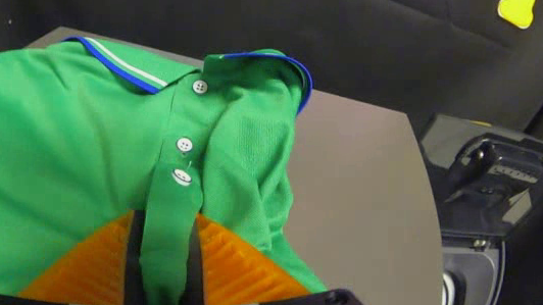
Any idea how far the point at (422, 34) is from the flat grey panel near (362, 214), in centimetres? -> About 70.8 centimetres.
